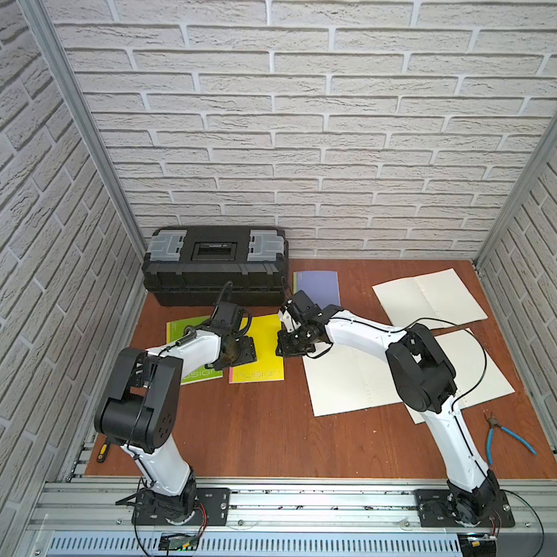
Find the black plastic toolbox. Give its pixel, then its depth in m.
(188, 265), 0.971 m
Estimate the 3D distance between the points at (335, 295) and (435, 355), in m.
0.54
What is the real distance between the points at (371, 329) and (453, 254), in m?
0.77
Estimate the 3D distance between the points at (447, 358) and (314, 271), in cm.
64.7
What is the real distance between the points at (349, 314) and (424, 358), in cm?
17.5
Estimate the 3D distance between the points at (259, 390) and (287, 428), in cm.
12.3
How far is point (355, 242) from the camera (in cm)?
122.0
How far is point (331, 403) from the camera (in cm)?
90.4
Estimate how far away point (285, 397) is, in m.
0.92
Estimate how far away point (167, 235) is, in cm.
103.9
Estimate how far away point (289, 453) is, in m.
0.83
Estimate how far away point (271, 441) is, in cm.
84.9
